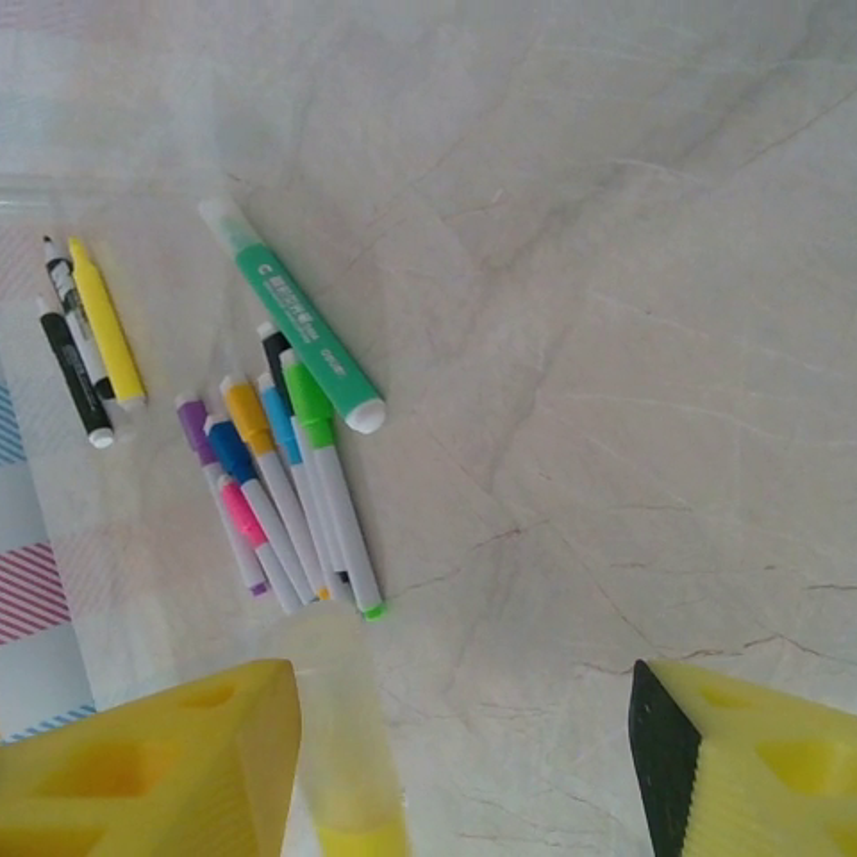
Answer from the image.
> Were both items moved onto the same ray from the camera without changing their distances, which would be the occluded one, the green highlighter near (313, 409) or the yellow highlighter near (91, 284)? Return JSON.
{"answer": "the yellow highlighter"}
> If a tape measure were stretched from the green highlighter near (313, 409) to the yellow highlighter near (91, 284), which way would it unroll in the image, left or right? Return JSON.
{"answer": "left"}
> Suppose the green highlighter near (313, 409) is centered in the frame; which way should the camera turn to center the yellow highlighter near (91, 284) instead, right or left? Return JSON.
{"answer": "left"}
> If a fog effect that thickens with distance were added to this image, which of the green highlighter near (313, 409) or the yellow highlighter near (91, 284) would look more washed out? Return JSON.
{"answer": "the yellow highlighter"}
